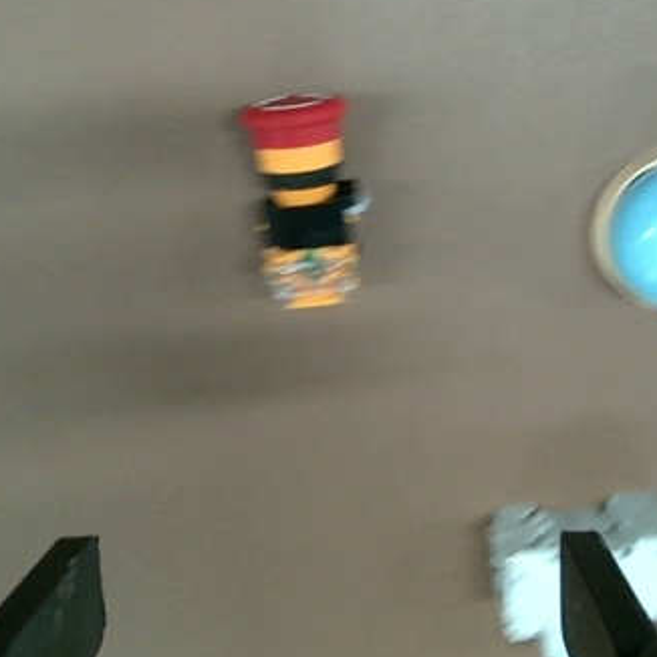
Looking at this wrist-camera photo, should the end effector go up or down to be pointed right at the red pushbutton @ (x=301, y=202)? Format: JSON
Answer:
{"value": "up"}
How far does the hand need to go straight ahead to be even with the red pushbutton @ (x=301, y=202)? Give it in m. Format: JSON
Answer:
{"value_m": 0.133}
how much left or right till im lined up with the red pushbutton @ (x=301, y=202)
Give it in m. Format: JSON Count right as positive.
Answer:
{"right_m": -0.017}
